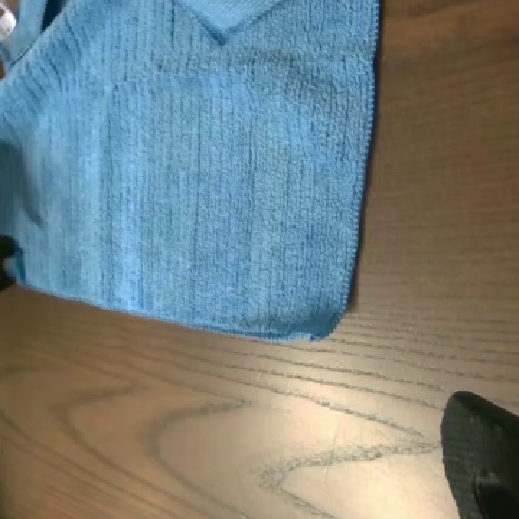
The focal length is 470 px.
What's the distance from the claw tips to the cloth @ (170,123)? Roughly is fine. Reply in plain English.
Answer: The gap from the gripper tips to the cloth @ (170,123) is around 9 in.
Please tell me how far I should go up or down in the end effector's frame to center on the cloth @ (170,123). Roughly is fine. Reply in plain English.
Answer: For the arm to point straight at the cloth @ (170,123), its up/down shift in gripper coordinates is 1 in up.
